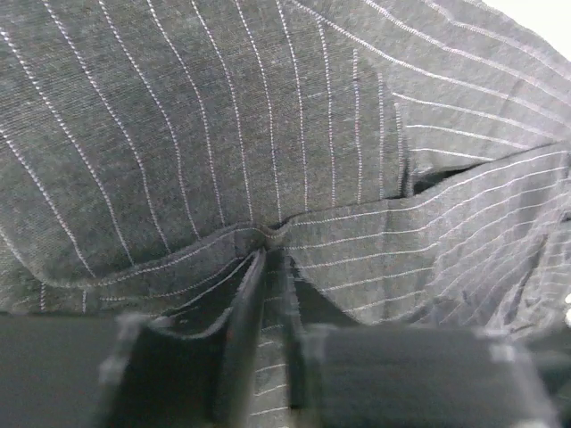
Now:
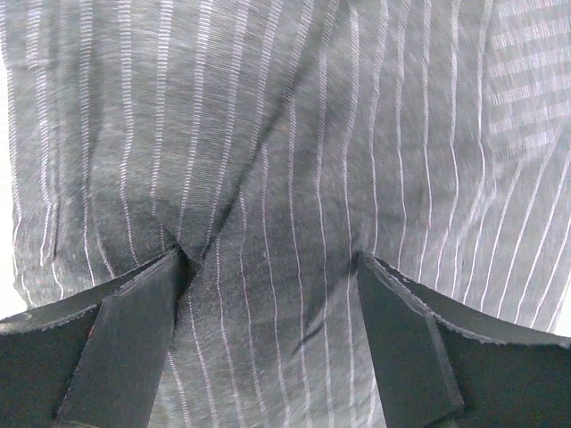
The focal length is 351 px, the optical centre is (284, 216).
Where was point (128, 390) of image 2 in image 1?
on the gripper
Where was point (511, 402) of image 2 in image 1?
on the gripper
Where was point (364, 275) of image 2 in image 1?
on the gripper
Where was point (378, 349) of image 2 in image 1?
on the gripper
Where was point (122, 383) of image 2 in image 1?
on the gripper
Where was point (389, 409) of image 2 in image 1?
on the gripper
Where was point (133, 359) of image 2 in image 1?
on the gripper
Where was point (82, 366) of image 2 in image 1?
on the gripper
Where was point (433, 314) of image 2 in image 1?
on the gripper
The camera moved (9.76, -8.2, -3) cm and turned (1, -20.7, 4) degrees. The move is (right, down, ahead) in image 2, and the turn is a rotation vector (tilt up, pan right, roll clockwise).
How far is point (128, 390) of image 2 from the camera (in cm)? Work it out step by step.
In image 1: it moves with the camera, so can't triangulate
Estimated depth ≈ 9.8 cm
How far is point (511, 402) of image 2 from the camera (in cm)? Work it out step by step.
In image 1: it moves with the camera, so can't triangulate
Estimated depth ≈ 5.4 cm
